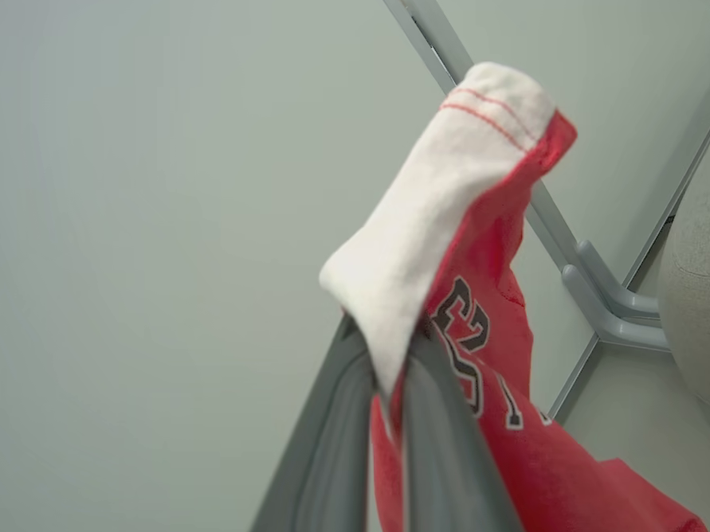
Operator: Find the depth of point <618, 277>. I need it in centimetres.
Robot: 79 centimetres.
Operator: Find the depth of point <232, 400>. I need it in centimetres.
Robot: 49 centimetres.
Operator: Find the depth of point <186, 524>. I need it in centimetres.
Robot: 47 centimetres.
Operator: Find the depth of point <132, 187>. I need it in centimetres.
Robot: 44 centimetres.
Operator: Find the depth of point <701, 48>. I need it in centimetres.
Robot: 91 centimetres.
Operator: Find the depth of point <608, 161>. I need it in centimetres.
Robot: 77 centimetres.
